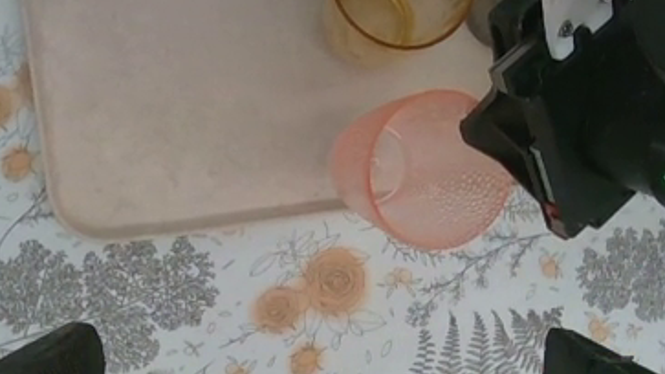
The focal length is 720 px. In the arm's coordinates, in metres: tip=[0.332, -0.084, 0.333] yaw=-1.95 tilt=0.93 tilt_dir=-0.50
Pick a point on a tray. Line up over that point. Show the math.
Tray: at (196, 101)
Going straight down, the gripper lands at: (242, 302)
Error right in the image ≈ -0.031 m
Error up in the image ≈ 0.129 m
Image right, in the arm's axes = (cos(yaw), sin(yaw)) = (cos(-1.95), sin(-1.95)) = (-0.370, -0.929)
Image up, in the arm's axes = (-sin(yaw), cos(yaw)) = (0.929, -0.370)
Move = error right × image right + error up × image up = -0.031 × (-0.370, -0.929) + 0.129 × (0.929, -0.370) = (0.131, -0.019) m
Goal = tip + move = (0.332, -0.084) + (0.131, -0.019) = (0.463, -0.103) m
Length of the move = √(0.131² + (-0.019)²) = 0.132 m
Lined up already (within 0.02 m)? 0.132 ≥ 0.02, so no
